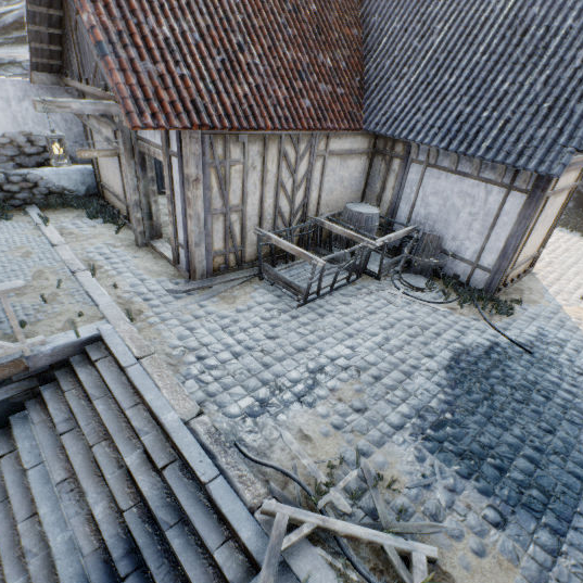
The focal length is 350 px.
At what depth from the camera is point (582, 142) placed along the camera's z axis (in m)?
5.86

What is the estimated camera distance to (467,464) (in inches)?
169

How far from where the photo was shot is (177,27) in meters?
6.23

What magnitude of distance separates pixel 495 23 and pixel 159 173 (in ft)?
31.6

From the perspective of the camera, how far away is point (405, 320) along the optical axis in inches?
276

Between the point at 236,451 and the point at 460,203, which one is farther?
the point at 460,203

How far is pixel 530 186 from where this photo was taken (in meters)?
6.98

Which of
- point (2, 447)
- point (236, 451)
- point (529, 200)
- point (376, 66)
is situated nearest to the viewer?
point (236, 451)

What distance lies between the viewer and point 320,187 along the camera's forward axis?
854 cm

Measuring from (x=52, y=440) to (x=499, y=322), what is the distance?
8399 mm

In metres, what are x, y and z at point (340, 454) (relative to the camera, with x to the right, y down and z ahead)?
(0.60, 2.00, 4.11)

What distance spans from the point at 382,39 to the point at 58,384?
10.6 meters

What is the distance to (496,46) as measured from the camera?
24.1 feet

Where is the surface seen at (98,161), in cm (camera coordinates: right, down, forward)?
(-523, -349, 979)

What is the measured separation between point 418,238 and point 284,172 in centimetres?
377

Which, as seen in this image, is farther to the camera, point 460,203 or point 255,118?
point 460,203

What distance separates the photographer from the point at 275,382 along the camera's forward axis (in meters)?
5.19

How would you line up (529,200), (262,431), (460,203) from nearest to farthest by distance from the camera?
(262,431) → (529,200) → (460,203)

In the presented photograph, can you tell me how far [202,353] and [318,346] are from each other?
196 cm

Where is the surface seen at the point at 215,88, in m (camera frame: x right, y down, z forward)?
(-1.30, -3.48, 6.27)

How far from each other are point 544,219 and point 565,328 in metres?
2.54

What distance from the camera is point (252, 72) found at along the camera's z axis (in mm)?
6863

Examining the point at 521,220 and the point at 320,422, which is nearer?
the point at 320,422
